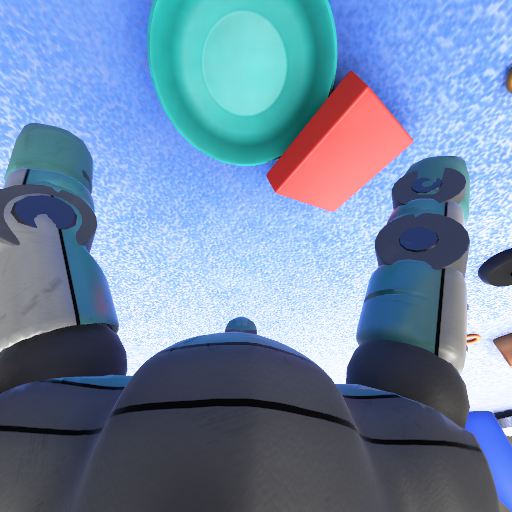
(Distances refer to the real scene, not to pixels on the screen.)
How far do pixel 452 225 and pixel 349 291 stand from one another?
0.330 metres

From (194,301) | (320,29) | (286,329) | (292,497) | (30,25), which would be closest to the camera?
(292,497)

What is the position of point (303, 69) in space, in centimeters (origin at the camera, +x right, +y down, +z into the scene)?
(3.4, -13.3, 17.9)

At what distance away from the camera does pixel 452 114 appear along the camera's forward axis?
209 millimetres

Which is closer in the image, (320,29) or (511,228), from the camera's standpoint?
(320,29)

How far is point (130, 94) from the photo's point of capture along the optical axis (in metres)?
0.202

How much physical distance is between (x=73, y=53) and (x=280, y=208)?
0.209 meters

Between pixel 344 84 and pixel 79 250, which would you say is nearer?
pixel 79 250

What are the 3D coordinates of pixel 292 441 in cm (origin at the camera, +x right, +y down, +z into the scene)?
(0.4, 2.0, 2.7)

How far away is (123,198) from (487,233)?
421 mm

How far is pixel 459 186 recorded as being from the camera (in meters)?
0.079

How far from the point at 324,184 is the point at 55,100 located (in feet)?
0.761

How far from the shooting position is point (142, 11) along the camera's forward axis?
0.168 meters

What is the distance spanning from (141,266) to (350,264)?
287mm

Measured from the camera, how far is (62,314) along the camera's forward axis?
5.3 centimetres

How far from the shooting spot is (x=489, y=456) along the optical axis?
76.0 cm

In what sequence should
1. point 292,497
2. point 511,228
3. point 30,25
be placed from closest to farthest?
point 292,497, point 30,25, point 511,228

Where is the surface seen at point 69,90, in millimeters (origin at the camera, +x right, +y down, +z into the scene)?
(-149, -132, 201)

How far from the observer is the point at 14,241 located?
0.187ft

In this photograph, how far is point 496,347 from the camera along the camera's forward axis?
0.507 metres

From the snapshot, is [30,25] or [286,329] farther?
[286,329]

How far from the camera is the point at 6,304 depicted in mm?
51

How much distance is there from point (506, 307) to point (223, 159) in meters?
0.504
